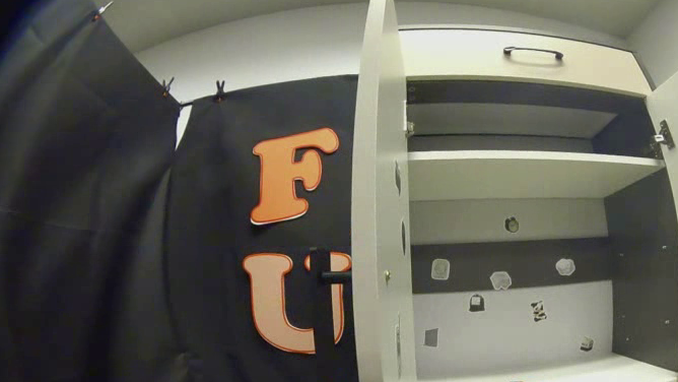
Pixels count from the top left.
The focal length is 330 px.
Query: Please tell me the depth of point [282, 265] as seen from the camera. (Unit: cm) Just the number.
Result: 97.5
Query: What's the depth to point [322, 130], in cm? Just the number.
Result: 112.7
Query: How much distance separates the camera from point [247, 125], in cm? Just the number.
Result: 121.1
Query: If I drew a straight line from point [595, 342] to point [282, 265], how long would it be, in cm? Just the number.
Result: 92.6
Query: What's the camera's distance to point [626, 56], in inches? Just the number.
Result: 17.8
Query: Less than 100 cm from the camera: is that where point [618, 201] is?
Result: yes
